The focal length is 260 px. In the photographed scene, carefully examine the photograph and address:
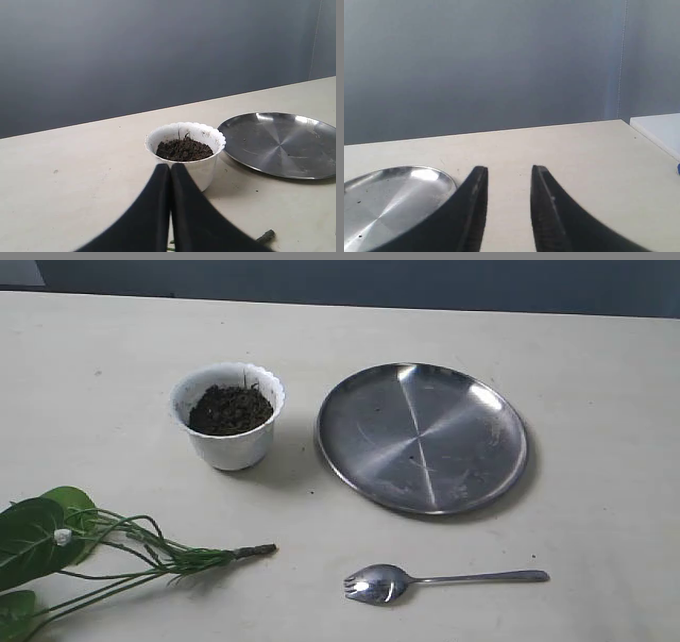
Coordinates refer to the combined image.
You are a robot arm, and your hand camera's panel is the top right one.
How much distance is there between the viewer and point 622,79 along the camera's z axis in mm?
952

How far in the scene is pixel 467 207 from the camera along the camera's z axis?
0.081 meters

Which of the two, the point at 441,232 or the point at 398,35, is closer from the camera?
the point at 441,232

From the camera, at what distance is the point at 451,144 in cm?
64.8

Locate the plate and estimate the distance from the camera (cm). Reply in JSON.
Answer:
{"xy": [386, 202], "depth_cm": 45.5}

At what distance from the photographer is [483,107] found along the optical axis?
3.242ft

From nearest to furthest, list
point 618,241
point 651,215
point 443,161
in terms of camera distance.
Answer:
point 618,241, point 651,215, point 443,161

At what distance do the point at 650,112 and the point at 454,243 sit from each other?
2.948ft

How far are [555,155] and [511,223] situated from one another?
0.213m

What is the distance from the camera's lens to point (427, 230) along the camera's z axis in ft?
0.222

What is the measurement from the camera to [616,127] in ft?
2.221

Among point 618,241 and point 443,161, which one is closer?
point 618,241

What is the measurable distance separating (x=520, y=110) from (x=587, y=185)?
0.568m

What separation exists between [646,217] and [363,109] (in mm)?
944

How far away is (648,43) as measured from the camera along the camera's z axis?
31.89 inches

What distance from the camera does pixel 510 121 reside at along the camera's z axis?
1021mm

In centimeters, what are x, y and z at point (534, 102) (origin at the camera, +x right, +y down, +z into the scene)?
(8.9, -4.8, 99.9)

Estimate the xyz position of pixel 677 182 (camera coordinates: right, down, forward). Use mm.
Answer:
(290, 118, 457)
